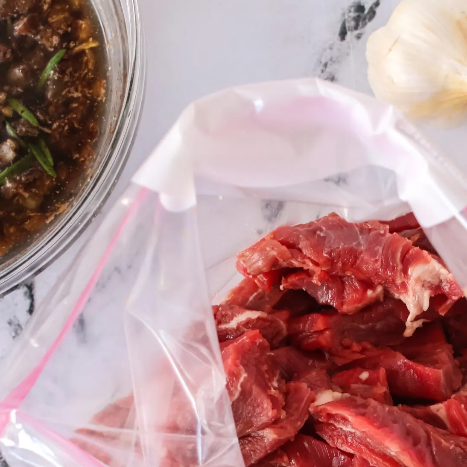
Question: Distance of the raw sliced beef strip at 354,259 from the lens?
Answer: approx. 47.7 cm

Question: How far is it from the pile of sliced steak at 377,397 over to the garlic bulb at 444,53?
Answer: approx. 15.3 cm

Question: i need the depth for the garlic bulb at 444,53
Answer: approx. 52.2 cm

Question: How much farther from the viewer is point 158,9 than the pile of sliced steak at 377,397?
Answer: approx. 8.8 cm

